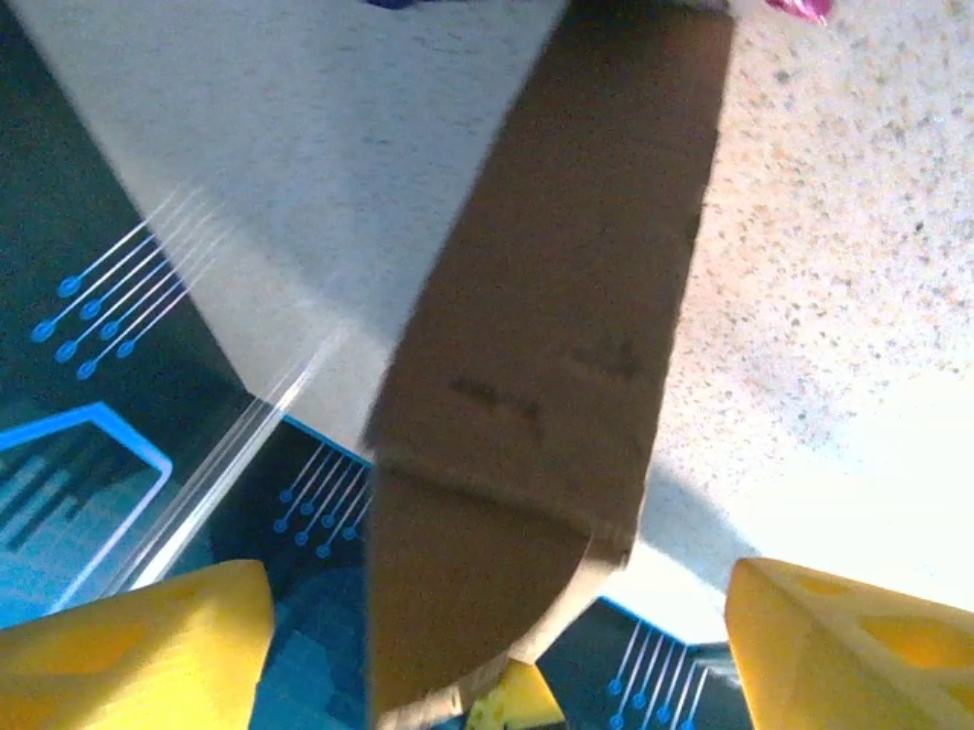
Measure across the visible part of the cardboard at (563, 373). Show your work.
Actual size ≈ 5.2 cm
Opposite edges: (403, 340), (660, 393)
Apparent size = √((660 − 403)² + (393 − 340)²) = 262 px
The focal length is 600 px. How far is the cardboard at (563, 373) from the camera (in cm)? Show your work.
Distance = focal length × actual size / apparent size = 600 × 5.2 / 262 = 11.9 cm
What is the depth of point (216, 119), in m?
0.345
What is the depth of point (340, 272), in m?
0.425
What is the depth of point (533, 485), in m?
0.107
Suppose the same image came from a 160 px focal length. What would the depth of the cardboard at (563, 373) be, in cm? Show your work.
Distance = focal length × actual size / apparent size = 160 × 5.2 / 262 = 3.2 cm
